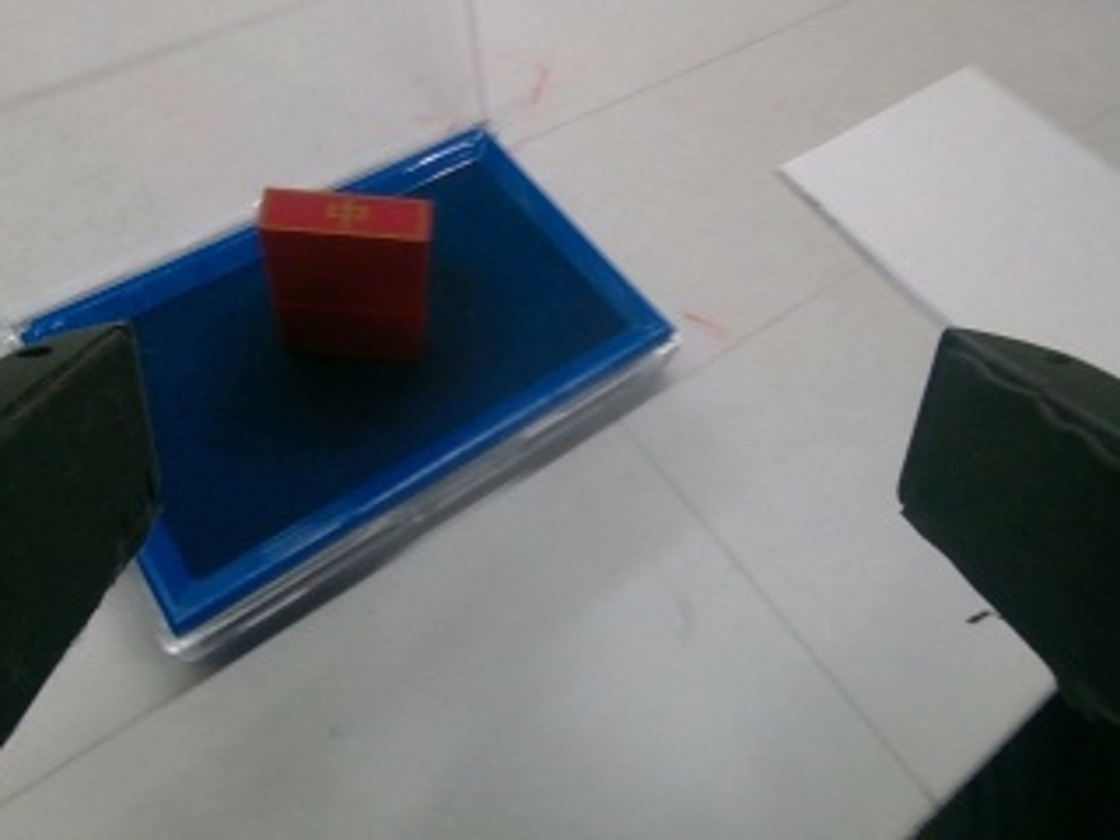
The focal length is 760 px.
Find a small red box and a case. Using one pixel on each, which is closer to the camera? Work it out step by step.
Small red box: at (344, 243), depth ≈ 14.9 cm
Case: at (82, 127), depth ≈ 22.4 cm
Depths: 14.9 < 22.4
Closer to the camera: small red box
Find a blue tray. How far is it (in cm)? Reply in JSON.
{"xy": [320, 449], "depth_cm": 16.8}
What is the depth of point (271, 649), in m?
0.160
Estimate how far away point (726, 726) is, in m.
0.161
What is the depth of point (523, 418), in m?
0.175
